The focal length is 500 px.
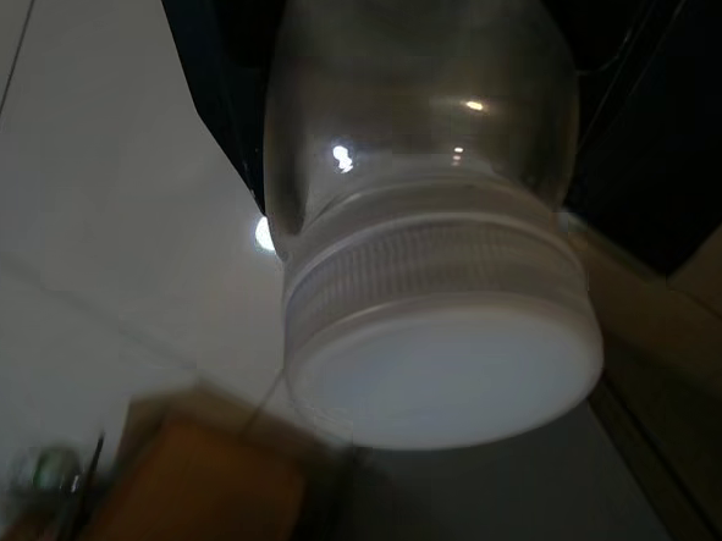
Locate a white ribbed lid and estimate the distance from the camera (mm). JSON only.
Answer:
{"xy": [444, 357], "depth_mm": 64}

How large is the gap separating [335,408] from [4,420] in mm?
1084

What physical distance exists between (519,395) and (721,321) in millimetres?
1481

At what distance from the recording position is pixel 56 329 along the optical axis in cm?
82.7

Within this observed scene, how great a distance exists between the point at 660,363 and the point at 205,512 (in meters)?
1.123

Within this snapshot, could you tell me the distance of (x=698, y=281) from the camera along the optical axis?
1.258 metres

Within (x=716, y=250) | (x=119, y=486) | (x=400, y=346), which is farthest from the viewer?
(x=716, y=250)

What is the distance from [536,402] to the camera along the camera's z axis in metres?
0.073

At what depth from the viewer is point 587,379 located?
0.231ft

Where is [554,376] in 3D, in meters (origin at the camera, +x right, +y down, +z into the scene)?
(0.027, 0.015, 0.068)

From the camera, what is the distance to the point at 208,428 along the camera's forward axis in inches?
34.78

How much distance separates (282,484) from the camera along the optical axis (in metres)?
0.878

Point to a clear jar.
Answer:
[426,185]

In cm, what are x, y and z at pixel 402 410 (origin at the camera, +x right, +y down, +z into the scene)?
(0.6, 2.1, 7.3)

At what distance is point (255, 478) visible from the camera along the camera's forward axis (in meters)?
0.864

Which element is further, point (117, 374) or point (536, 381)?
point (117, 374)

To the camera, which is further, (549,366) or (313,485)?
(313,485)

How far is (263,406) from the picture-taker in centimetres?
90.4

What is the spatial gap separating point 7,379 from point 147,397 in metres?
0.236
